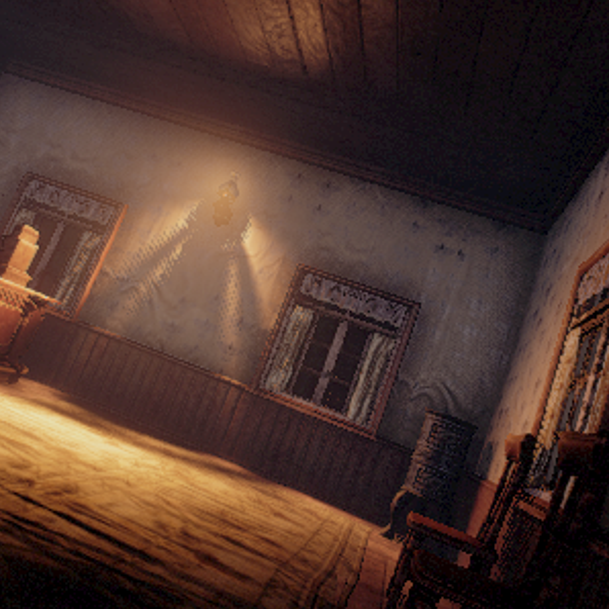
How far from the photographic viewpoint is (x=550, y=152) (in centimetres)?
617

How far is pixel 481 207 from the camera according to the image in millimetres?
7865

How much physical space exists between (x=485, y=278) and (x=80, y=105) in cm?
598

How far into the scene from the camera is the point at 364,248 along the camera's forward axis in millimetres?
8031

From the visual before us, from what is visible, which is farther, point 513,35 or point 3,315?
point 3,315

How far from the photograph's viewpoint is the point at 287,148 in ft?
27.5

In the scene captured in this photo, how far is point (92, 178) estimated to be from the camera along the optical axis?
874 centimetres

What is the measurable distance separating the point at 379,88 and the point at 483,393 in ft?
11.8

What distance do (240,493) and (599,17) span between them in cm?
456

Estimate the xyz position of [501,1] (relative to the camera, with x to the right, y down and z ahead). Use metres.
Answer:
(1.38, -2.12, 4.36)

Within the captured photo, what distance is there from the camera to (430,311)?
25.5ft

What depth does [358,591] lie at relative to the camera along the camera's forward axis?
13.5 ft

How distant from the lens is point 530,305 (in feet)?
23.4

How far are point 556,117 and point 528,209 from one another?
88.8 inches

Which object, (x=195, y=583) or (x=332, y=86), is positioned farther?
(x=332, y=86)

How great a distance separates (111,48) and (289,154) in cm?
249

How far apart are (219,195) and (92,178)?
1.85 meters

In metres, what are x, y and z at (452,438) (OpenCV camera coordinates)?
(1.47, 1.29, 6.60)

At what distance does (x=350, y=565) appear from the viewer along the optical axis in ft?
15.2

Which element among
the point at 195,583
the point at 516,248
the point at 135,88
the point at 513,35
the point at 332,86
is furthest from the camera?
the point at 135,88

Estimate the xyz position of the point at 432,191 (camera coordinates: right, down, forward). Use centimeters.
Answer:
(159, -143, 799)

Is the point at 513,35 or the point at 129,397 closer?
the point at 513,35

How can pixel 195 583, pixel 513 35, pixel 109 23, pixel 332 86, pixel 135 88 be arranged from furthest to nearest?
pixel 135 88, pixel 109 23, pixel 332 86, pixel 513 35, pixel 195 583
